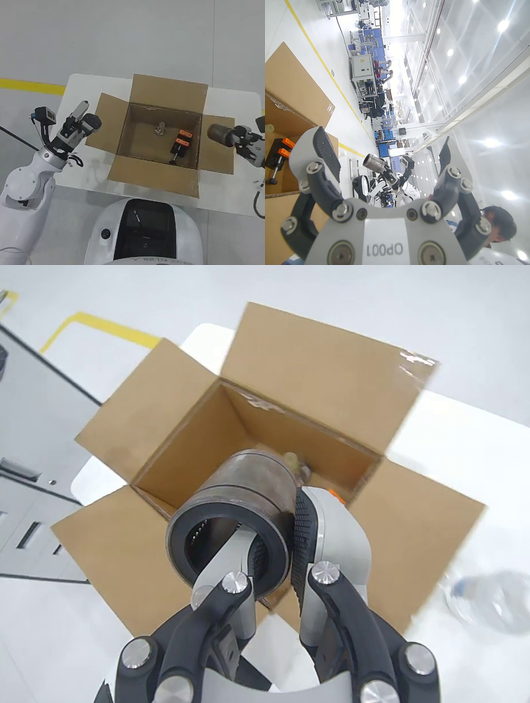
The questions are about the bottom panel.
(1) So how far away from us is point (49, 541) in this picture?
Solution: 99.3 cm
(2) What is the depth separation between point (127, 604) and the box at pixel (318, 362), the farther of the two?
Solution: 7.3 cm
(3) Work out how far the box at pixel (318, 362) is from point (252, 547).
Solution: 34.7 cm
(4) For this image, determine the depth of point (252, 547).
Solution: 10.5 cm
